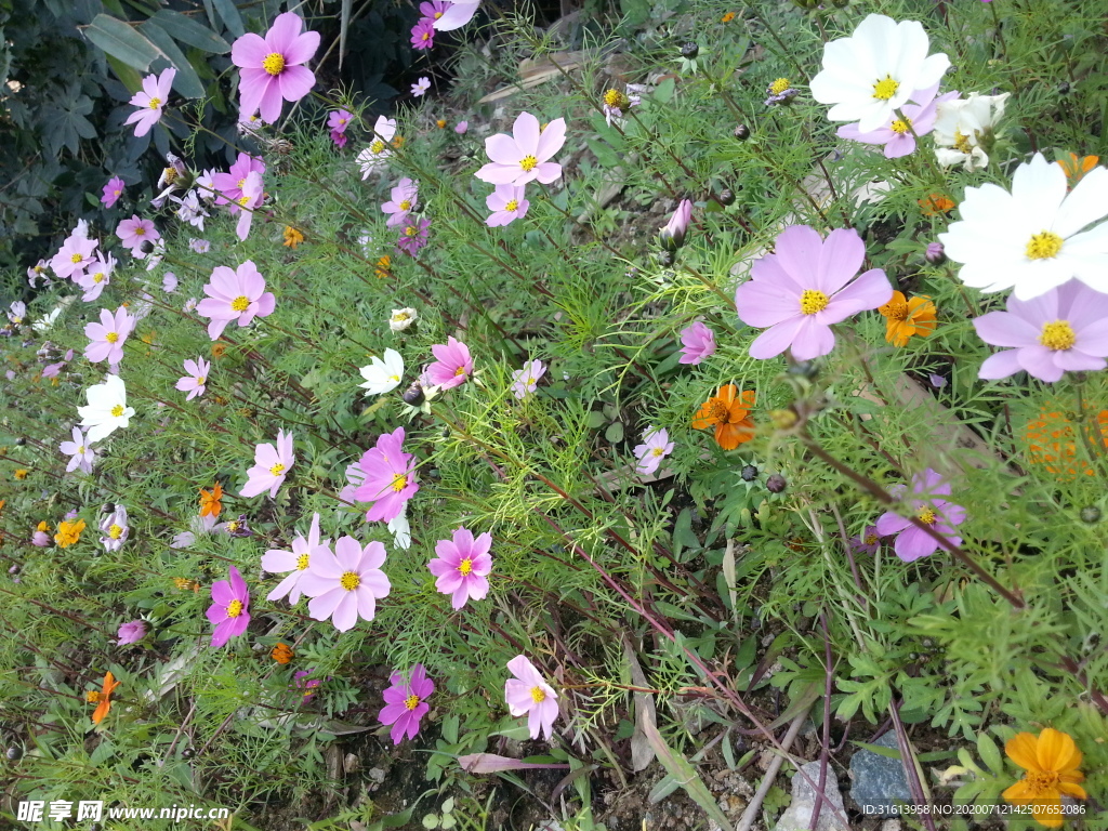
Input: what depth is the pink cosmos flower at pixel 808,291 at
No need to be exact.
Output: 49 centimetres
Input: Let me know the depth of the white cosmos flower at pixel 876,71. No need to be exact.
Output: 55 centimetres
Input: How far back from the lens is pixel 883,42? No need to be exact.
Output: 54 centimetres
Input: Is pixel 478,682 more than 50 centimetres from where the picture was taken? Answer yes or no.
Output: Yes
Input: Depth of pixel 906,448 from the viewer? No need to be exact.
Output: 58 centimetres
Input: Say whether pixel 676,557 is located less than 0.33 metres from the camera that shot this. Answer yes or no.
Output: No
